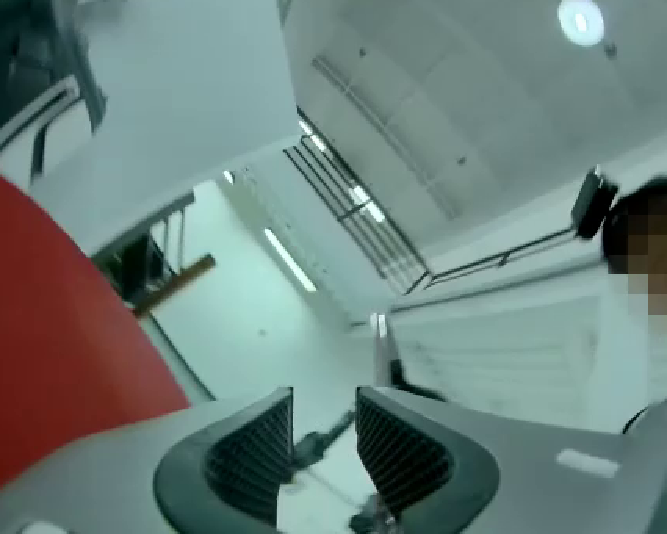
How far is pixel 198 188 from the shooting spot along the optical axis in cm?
371.2

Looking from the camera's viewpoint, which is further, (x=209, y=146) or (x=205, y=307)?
(x=205, y=307)

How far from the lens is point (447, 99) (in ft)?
12.171

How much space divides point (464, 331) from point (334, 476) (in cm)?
366.6

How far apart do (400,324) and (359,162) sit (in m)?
4.833

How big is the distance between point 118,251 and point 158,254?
1468 mm

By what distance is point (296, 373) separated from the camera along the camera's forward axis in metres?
3.747

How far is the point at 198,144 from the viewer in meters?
1.102

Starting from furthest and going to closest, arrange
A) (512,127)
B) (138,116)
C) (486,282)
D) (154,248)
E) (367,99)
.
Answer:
(367,99), (512,127), (154,248), (486,282), (138,116)

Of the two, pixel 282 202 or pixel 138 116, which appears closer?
pixel 138 116

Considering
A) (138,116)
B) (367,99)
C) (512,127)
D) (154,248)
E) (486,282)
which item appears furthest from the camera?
(367,99)

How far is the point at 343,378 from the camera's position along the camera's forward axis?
4.028 metres

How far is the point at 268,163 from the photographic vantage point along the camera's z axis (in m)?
3.159

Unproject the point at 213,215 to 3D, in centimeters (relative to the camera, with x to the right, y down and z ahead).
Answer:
(-203.9, -90.0, 374.8)

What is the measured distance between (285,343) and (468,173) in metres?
4.815

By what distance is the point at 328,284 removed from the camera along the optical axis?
4.119 m

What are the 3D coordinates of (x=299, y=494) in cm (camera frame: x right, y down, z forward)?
(-56.3, 393.8, 308.6)

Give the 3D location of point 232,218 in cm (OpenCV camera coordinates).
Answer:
(-173.9, -85.2, 386.9)

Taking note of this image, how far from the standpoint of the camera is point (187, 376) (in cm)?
311.8

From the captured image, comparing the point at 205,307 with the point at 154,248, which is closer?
the point at 154,248

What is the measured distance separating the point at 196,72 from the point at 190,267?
180.7cm

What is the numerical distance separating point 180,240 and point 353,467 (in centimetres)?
465.2

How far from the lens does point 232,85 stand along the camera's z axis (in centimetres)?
127.3
